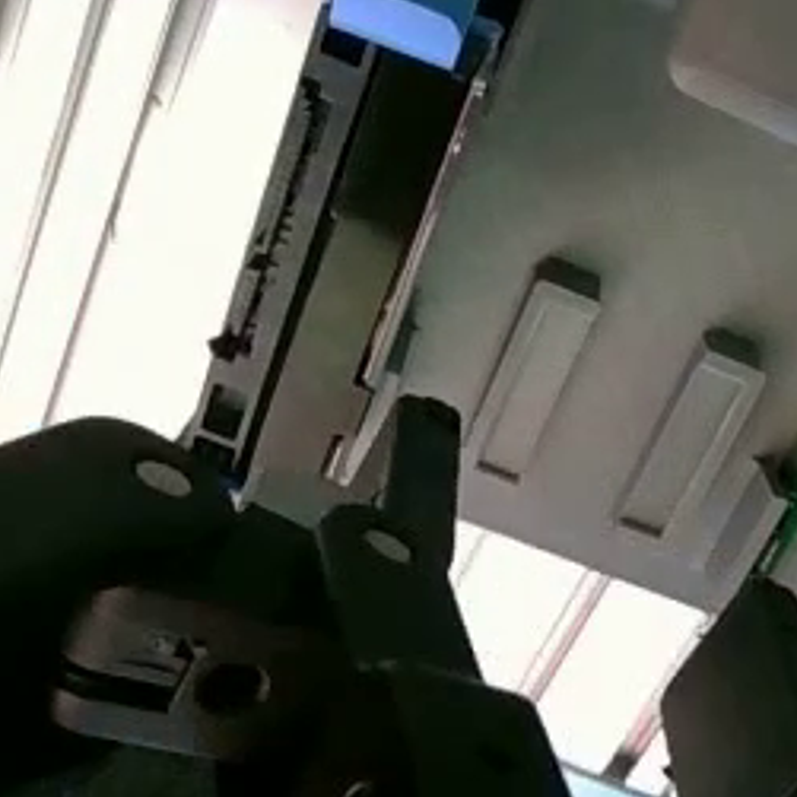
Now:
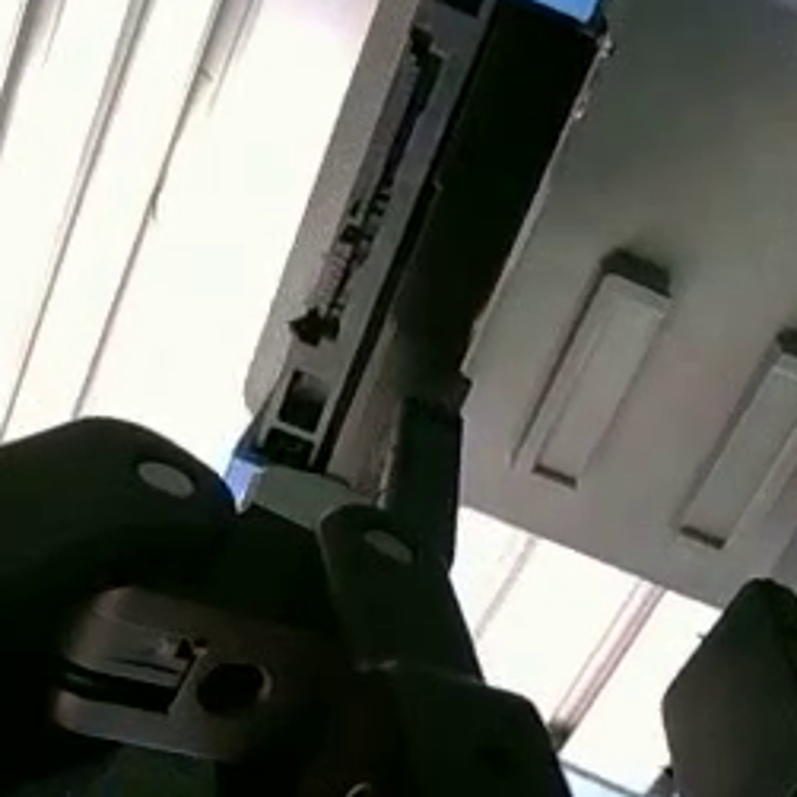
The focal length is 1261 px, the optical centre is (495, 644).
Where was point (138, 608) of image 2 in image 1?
on the gripper
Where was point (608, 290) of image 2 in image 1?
[539, 295]
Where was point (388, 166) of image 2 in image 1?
[288, 200]
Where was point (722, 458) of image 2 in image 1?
[656, 451]
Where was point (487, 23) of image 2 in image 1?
[368, 73]
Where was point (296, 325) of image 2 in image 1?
[215, 343]
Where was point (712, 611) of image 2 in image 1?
[669, 601]
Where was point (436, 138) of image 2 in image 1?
[330, 174]
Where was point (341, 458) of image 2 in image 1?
[261, 463]
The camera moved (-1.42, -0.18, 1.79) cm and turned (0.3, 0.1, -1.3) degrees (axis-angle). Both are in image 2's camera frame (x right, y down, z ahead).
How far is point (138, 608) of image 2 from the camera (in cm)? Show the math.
Same point in image 1: it moves with the camera, so can't triangulate
Depth by eye ≈ 10.0 cm
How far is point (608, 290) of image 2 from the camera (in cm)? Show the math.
Same point in image 1: (539, 295)
Lens distortion: small
Corrected for the turn = (539, 295) rotated by (-0.3, -0.1, 1.3) degrees = (545, 303)
Disparity in x = 545 − 608 = -63 px
Pixels from centre = 545 − 495 = 50 px
Depth = (focal length × move right − pixels from centre × move ahead) ÷ disparity = (1261 × (-1.42) − 50 × 1.79) ÷ (-63) = (-1790.62 − 89.5) ÷ (-63) = -1880.12 ÷ (-63) = 29.8 cm
